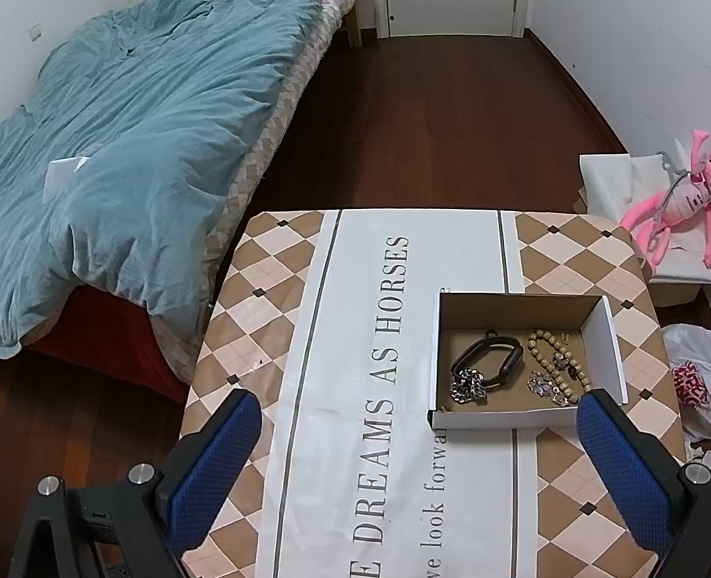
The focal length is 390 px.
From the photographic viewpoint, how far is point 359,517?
1.064 feet

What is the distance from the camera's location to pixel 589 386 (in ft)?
1.122

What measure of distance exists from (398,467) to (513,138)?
133.8cm

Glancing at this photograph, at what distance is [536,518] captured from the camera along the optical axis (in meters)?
0.290

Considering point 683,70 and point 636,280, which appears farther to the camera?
point 683,70

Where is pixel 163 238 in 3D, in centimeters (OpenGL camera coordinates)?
(-24.9, 6.2, -45.1)

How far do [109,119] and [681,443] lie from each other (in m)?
1.205

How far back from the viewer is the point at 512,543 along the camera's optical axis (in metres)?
0.281

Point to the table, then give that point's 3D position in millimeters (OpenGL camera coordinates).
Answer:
(352, 419), at (-6, -133, -383)

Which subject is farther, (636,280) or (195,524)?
(636,280)

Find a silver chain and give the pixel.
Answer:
(468, 387)

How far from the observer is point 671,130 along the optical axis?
2.558 ft

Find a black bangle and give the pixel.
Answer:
[488, 359]

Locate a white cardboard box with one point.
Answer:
(452, 356)

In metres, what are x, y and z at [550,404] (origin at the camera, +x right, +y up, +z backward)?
(0.198, -0.122, -0.350)

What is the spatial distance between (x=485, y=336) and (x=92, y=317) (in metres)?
0.612

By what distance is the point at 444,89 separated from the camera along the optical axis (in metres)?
1.580

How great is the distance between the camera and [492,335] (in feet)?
1.257

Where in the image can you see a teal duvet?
(119,135)

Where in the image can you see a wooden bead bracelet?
(559,362)

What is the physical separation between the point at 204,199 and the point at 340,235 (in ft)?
0.688

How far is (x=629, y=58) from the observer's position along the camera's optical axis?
90.5cm

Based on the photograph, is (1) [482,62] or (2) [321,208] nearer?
(2) [321,208]
